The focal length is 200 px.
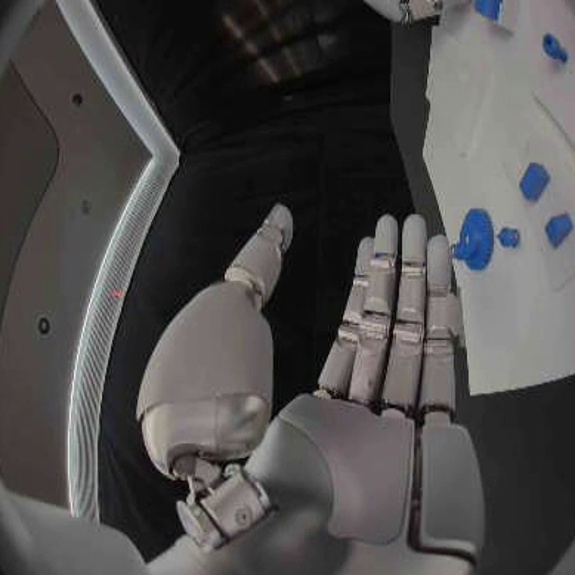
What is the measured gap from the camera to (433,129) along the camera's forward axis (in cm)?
25.3

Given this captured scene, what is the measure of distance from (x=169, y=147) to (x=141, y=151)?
25.0cm

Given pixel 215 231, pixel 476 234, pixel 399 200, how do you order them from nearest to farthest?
pixel 476 234 → pixel 399 200 → pixel 215 231

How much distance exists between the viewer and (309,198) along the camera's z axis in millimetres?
894

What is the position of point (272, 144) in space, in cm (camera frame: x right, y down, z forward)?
(-10.1, -69.3, 109.9)

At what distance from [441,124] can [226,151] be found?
1.341m

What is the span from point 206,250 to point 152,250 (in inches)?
22.17

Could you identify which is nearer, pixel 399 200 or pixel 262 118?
pixel 399 200

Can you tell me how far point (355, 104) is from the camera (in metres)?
0.967

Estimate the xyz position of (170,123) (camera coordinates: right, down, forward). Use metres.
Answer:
(-0.989, -1.065, 1.297)

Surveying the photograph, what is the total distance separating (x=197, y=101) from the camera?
1.136 m

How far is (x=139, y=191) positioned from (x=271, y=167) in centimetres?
107.6

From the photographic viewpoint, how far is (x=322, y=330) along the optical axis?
726 mm

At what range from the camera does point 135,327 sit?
113.7 centimetres

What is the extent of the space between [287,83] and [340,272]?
3.259 ft

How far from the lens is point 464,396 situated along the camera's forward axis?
213 millimetres

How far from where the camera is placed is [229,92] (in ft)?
3.506

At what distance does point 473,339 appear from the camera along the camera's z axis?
0.189 metres

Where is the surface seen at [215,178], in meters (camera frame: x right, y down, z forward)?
(-0.483, -0.568, 1.203)

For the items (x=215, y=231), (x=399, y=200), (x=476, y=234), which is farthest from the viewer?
(x=215, y=231)

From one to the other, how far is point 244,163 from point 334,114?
0.598 metres

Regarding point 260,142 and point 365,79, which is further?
point 260,142
